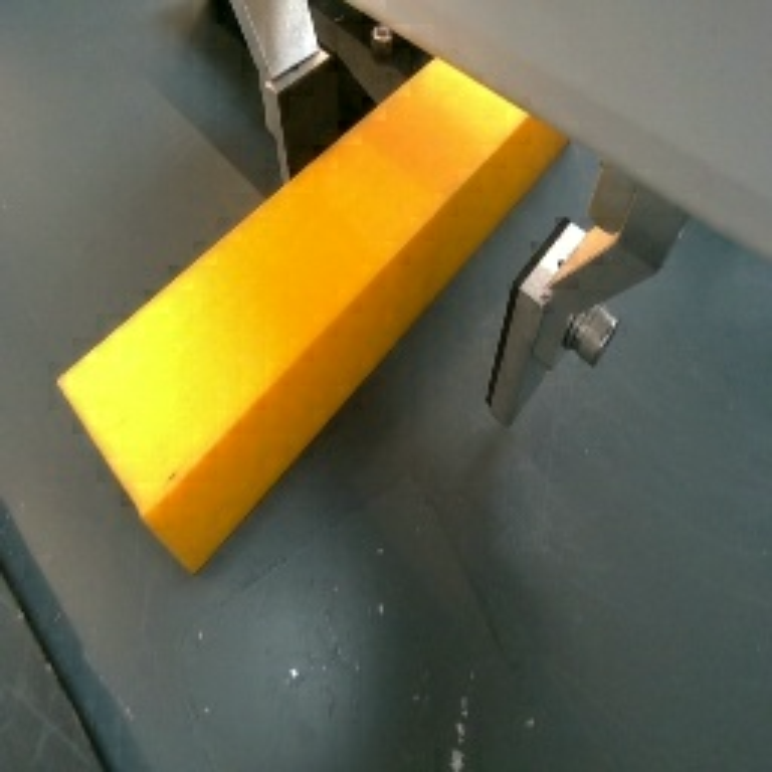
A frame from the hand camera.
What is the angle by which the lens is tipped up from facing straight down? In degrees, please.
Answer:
~31°
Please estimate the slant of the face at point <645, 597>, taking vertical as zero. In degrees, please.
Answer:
~90°
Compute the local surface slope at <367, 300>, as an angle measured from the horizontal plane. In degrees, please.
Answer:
~89°
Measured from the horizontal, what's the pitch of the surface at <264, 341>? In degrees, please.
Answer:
~0°
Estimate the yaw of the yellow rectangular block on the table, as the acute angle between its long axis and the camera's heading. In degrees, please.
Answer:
~39°
